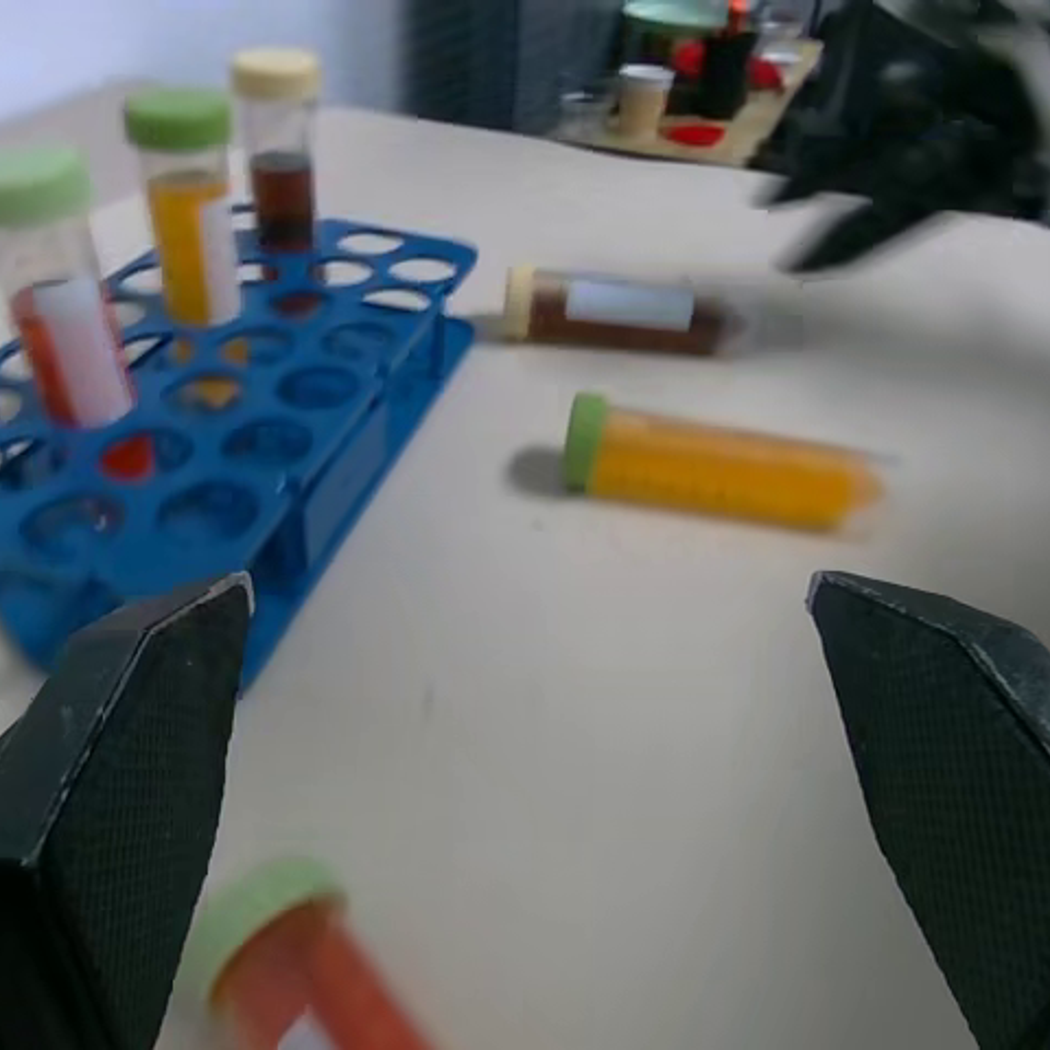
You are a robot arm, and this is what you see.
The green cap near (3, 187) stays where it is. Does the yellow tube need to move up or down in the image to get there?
Up
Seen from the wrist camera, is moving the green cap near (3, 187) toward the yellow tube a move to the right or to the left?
Right
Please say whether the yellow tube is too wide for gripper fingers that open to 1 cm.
Yes
